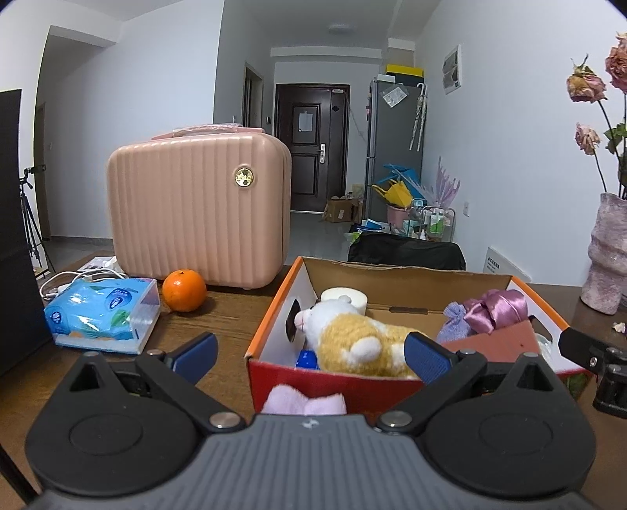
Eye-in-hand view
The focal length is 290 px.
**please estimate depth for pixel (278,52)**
361.3 centimeters.

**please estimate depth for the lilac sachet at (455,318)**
34.5 centimeters.

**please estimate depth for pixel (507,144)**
112.2 centimeters.

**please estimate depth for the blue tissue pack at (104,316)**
26.4 centimeters.

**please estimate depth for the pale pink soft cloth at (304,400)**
18.1 centimeters.

